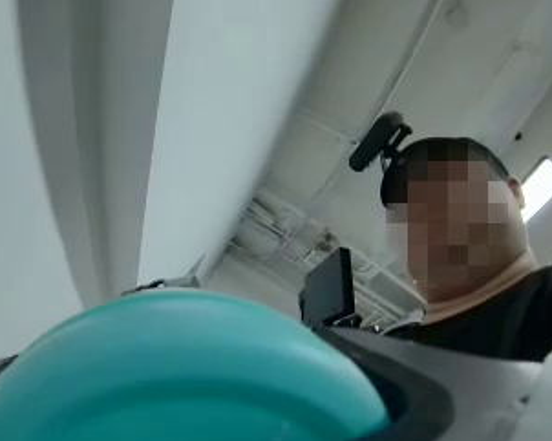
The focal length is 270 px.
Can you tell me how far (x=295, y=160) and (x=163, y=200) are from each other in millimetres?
1682

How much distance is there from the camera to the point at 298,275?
2983 millimetres

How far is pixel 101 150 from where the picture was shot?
53.3 cm

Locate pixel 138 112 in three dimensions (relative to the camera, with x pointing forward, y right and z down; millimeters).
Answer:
(426, -236, -197)

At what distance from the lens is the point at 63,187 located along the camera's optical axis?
481mm

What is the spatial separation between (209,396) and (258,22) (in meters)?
0.723

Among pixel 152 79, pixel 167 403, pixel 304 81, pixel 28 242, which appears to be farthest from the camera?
pixel 304 81

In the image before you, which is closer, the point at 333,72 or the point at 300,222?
the point at 333,72

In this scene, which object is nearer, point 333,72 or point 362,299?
point 333,72

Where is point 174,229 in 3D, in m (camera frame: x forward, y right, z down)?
(0.906, -0.342, 0.035)

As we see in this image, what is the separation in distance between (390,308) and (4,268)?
312.6cm

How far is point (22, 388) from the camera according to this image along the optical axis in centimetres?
4.8

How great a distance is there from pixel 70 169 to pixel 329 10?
134.9 centimetres

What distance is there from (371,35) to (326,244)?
1.672 meters

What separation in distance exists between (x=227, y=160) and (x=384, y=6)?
137.2 cm

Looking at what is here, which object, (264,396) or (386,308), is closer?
(264,396)

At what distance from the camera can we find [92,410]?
55mm

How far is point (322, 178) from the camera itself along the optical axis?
2.227m

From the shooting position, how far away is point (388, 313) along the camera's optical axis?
290.8 cm

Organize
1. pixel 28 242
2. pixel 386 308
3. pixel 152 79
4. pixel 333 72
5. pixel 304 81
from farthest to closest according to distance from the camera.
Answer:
pixel 386 308
pixel 333 72
pixel 304 81
pixel 28 242
pixel 152 79

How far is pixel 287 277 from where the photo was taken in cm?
305.9

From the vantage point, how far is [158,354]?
6.4 centimetres

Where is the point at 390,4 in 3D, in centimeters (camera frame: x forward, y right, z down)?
(140.0, 75.4, -119.1)
